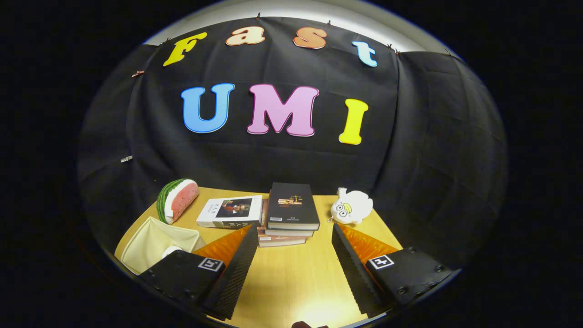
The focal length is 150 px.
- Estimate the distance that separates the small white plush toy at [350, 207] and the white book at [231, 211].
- Approx. 18 inches.
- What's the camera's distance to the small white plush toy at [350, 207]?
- Approx. 22 inches.
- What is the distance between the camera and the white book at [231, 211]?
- Approx. 20 inches.
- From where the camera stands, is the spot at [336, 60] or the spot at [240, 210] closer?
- The spot at [240, 210].
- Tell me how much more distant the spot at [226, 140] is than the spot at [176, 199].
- Approx. 10 inches.
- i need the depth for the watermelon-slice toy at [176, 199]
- Approx. 18 inches.
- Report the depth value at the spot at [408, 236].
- Approx. 28 inches.
